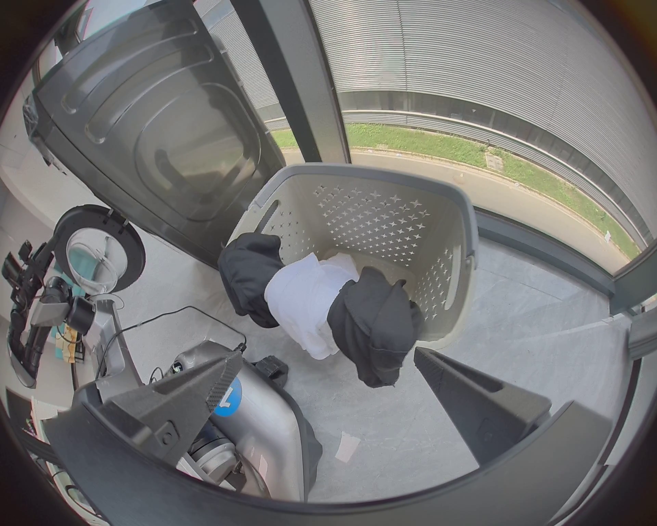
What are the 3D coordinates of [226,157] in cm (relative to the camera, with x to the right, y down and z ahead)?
(-24.5, -25.2, 35.1)

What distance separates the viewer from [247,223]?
0.340m

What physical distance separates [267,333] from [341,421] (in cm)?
36.1

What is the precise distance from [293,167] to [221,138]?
0.190 m

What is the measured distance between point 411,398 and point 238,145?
0.784 metres

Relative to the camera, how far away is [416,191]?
0.948 ft

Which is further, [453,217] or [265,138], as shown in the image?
[265,138]

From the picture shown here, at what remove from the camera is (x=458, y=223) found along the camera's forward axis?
0.257 metres

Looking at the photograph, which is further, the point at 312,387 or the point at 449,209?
the point at 312,387

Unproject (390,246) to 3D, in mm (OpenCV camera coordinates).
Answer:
(165, -45, 460)

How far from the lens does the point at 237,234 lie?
32.4cm

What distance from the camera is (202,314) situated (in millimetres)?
664

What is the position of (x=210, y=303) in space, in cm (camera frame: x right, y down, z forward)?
(-51.3, 17.8, 67.9)

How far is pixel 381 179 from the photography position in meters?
0.303

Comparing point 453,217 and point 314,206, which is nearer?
point 453,217

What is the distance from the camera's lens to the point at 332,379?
445mm

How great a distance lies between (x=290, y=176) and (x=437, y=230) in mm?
337

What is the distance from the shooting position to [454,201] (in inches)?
10.08

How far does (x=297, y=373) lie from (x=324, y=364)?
3.58 inches

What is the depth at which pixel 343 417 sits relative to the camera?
39.2cm

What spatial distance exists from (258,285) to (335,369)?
0.345 m
